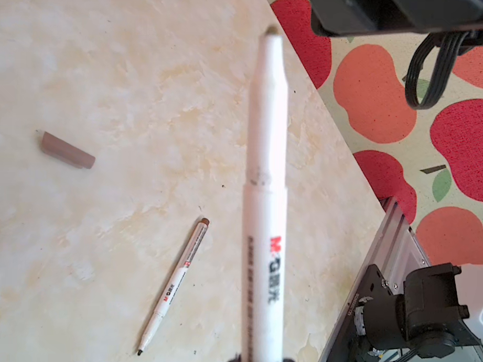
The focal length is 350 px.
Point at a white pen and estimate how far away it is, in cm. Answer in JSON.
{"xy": [170, 292], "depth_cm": 30.9}
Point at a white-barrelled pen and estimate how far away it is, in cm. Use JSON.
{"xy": [264, 196], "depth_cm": 7.6}
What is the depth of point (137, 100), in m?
0.37
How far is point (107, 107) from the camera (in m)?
0.34
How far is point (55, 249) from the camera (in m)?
0.27
